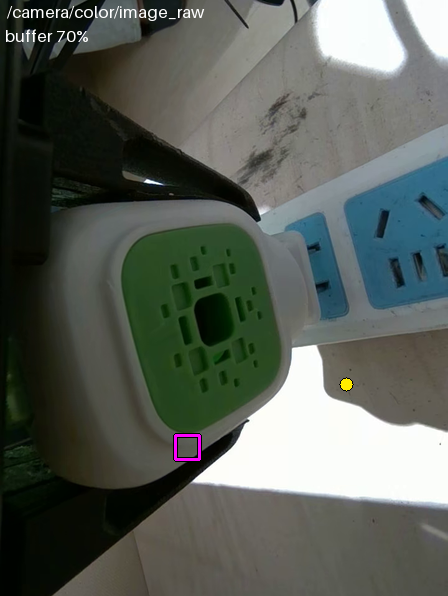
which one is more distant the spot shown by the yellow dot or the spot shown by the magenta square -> That's the spot shown by the yellow dot.
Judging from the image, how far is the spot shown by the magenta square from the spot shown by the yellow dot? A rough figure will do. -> About 11 centimeters apart.
